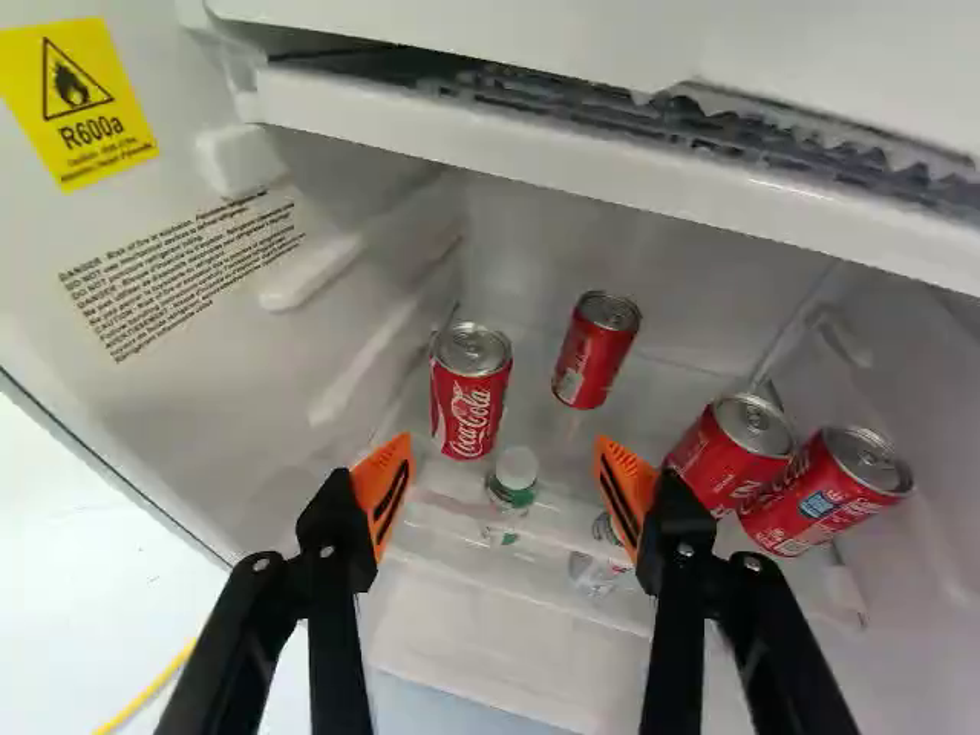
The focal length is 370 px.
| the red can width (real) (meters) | 0.053 |
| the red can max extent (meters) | 0.111 |
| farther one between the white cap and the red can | white cap |
